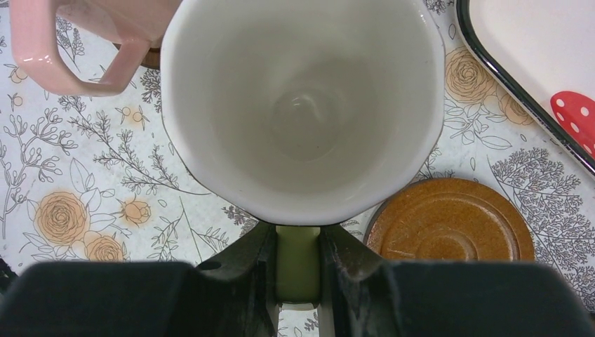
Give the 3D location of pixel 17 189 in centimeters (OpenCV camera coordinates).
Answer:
(-20.6, 1.3, 21.9)

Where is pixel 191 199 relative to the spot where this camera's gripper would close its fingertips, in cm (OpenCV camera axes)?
(-7.6, 0.1, 6.4)

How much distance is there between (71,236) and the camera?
0.218 metres

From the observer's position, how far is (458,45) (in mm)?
201

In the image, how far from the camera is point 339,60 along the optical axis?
0.109 metres

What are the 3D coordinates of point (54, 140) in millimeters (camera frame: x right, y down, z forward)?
(-177, -22, 216)

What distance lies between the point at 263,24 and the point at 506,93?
0.596 feet

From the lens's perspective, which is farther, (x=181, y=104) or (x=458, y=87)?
(x=458, y=87)

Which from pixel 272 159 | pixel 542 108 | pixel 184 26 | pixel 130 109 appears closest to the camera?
pixel 184 26

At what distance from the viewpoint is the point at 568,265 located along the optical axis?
20.4 cm

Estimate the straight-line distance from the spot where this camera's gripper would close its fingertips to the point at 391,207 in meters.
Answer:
0.078

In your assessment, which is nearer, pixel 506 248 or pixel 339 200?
pixel 339 200

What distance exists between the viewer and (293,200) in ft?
0.301

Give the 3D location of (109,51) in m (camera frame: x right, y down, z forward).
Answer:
(-0.135, -0.085, 0.212)

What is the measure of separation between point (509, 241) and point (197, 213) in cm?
20.9

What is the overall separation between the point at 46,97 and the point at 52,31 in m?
0.143

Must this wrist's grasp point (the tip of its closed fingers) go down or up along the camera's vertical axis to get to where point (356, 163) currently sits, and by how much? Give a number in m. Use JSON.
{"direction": "up", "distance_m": 0.021}

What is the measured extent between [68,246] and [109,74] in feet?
0.483

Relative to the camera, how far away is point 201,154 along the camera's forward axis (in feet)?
0.290

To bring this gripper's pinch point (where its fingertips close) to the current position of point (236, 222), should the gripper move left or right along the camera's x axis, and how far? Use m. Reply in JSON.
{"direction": "left", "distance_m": 0.044}

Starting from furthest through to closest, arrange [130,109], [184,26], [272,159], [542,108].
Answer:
[130,109]
[542,108]
[272,159]
[184,26]

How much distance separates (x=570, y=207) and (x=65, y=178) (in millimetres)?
352

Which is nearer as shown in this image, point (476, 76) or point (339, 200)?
point (339, 200)

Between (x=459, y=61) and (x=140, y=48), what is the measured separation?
0.647ft

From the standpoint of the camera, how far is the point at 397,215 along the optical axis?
19.8cm

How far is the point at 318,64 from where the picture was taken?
0.114 m

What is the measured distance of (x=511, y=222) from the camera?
19.2cm
